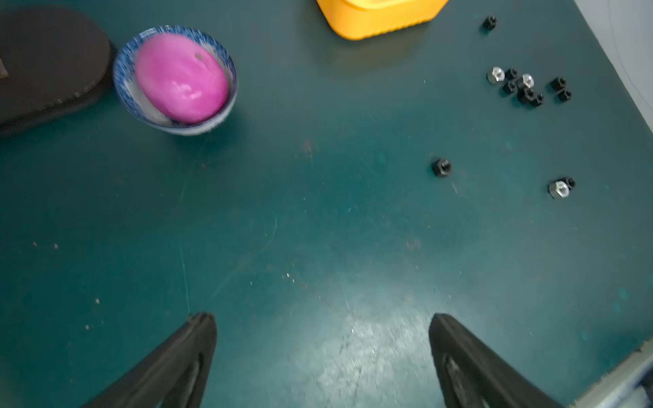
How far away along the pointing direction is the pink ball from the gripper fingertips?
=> 6.9 inches.
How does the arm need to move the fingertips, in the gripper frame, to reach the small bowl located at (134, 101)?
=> 7.5 inches left, then 2.6 inches up, then 7.3 inches forward.
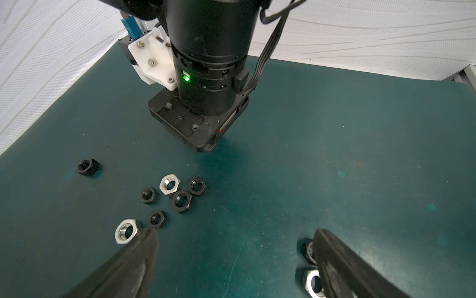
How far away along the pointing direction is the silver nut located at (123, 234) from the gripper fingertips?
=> 2.5 inches.
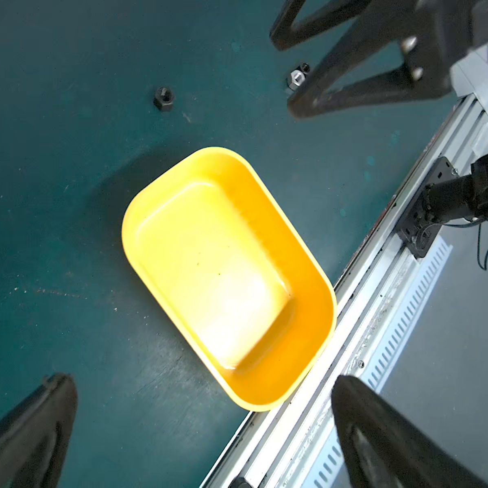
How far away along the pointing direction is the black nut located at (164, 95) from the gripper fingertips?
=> 12.6 inches.
